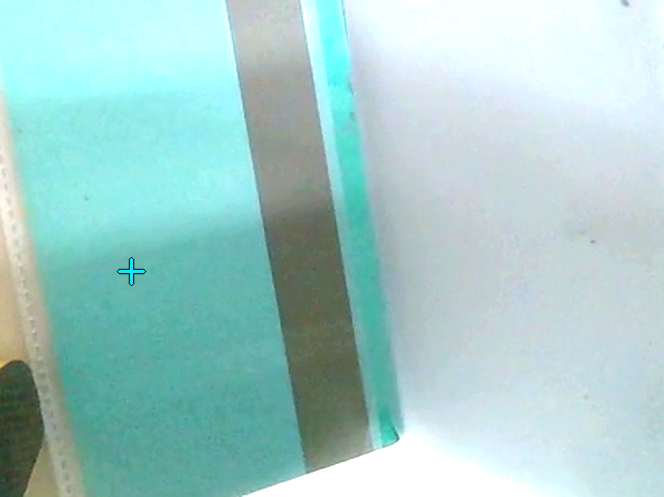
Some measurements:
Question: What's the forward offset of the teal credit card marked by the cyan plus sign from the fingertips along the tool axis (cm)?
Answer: 1.5

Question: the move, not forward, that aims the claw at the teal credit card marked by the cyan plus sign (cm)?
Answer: 3.4 left / 1.0 up

